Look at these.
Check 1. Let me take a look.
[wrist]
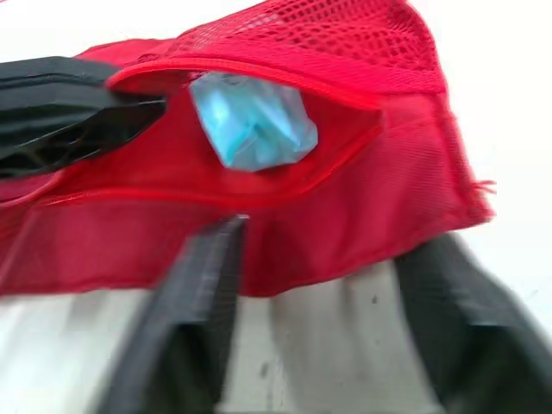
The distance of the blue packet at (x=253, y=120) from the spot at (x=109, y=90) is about 0.045 m.
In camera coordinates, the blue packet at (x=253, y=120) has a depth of 0.115 m.
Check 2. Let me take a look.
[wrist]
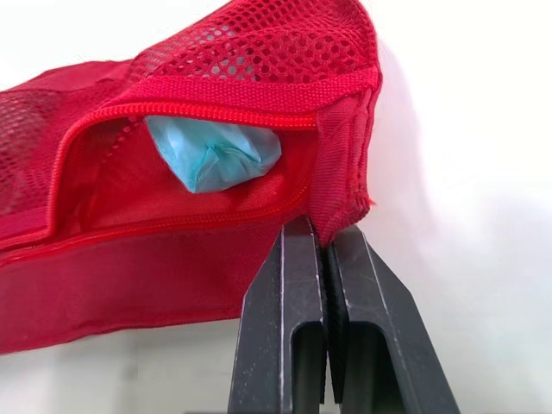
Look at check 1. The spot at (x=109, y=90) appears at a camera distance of 0.102 m.
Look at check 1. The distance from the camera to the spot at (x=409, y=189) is 0.079 m.
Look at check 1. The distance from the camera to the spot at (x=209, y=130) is 0.114 m.
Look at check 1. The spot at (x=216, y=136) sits 0.114 m from the camera.
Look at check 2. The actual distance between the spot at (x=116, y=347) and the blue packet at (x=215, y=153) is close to 0.075 m.
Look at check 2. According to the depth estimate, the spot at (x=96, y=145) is 0.112 m from the camera.
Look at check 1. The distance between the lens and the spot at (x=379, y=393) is 0.086 m.
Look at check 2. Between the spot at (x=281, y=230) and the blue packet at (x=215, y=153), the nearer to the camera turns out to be the spot at (x=281, y=230).
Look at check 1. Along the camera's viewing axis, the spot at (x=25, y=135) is 0.096 m out.
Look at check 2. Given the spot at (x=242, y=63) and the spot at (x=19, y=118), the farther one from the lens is the spot at (x=19, y=118).
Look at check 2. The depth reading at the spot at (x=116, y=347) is 0.115 m.
